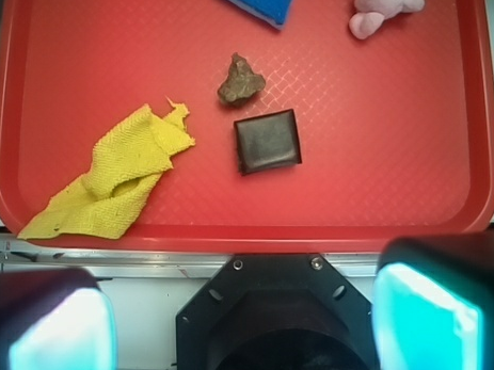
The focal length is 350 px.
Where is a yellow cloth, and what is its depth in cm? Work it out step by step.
Pixel: (120, 174)
Endpoints: (71, 234), (183, 104)
Apparent span = √((183 - 71)² + (234 - 104)²) = 172 px
Real span ≈ 13.4 cm
Distance = focal length × real span / apparent span = 350 × 13.4 / 172 = 27.3 cm
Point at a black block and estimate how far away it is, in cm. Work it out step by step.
Pixel: (268, 141)
Endpoints: (236, 147), (297, 136)
Apparent span = √((297 - 236)² + (147 - 136)²) = 62 px
Real span ≈ 4.9 cm
Distance = focal length × real span / apparent span = 350 × 4.9 / 62 = 27.7 cm
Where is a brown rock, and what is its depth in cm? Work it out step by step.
Pixel: (239, 81)
Endpoints: (226, 77), (259, 91)
Apparent span = √((259 - 226)² + (91 - 77)²) = 36 px
Real span ≈ 2.9 cm
Distance = focal length × real span / apparent span = 350 × 2.9 / 36 = 28.2 cm
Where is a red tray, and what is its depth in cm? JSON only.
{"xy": [434, 207], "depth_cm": 29.4}
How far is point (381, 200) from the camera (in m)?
0.294
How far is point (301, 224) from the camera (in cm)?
29.1
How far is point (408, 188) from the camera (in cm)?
29.5
